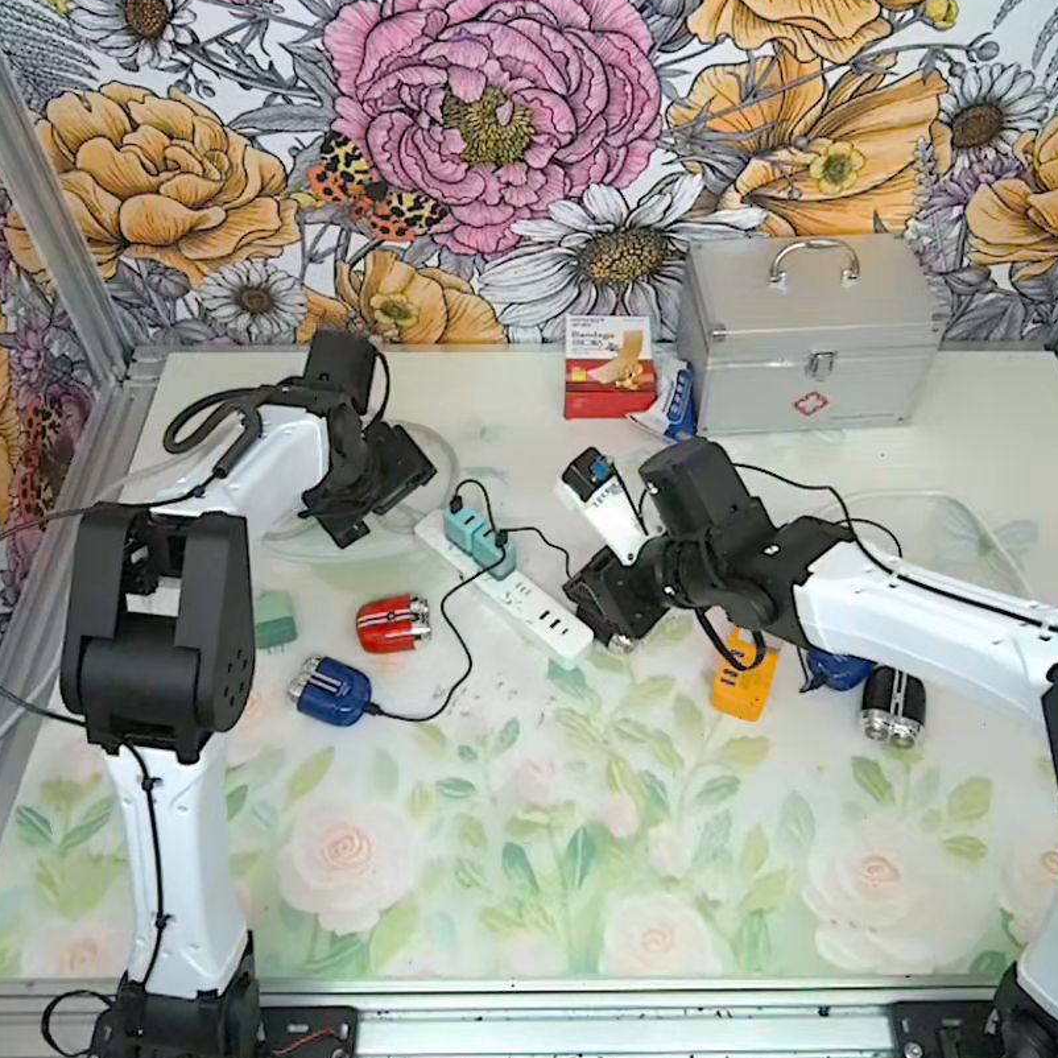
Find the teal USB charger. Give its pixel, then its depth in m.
(467, 532), 0.988 m
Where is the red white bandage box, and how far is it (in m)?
(610, 367), 1.172 m
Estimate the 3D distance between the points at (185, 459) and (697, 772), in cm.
65.5
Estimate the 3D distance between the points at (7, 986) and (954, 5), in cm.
118.8
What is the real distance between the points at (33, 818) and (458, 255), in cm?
71.1
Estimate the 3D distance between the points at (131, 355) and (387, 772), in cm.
66.3
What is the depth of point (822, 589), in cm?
62.5
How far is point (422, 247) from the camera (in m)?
1.162
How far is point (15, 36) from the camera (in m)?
0.956
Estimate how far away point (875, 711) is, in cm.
91.4
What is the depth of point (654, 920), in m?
0.827
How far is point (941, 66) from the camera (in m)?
0.990
